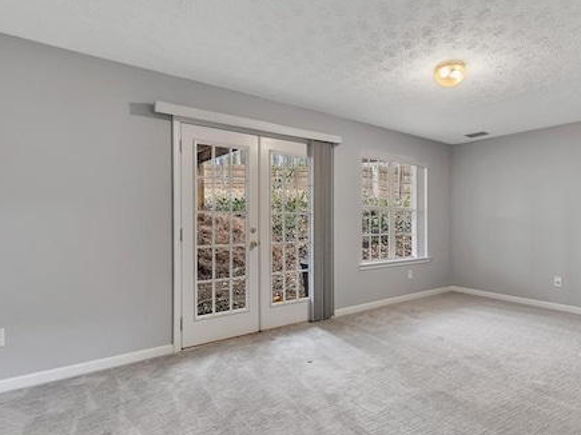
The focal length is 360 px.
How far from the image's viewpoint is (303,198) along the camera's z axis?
4307mm

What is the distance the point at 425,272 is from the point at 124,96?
4.54 meters

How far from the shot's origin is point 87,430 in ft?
7.49

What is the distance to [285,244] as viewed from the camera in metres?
4.16

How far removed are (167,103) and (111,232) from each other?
1206mm

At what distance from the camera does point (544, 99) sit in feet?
11.6

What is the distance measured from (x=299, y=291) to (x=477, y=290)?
10.2 feet

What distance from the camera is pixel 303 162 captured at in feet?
14.1

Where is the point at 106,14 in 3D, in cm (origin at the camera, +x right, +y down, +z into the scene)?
(-116, -131, 245)

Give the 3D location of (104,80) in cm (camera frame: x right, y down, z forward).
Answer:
(-149, -113, 315)

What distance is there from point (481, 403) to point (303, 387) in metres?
1.20

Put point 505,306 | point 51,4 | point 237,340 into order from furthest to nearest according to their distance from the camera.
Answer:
point 505,306
point 237,340
point 51,4

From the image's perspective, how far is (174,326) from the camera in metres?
3.44

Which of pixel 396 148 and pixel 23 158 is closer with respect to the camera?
pixel 23 158

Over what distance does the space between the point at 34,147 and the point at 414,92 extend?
129 inches

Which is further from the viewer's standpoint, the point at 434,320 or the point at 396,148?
the point at 396,148

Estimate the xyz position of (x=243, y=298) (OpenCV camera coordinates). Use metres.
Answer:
(-0.45, 0.82, 3.86)

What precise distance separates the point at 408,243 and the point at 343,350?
2.66 m

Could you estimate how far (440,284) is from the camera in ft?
18.7

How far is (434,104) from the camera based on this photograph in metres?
3.86

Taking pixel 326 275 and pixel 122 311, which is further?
pixel 326 275

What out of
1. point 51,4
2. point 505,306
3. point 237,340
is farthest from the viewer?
point 505,306

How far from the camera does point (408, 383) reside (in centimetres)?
263
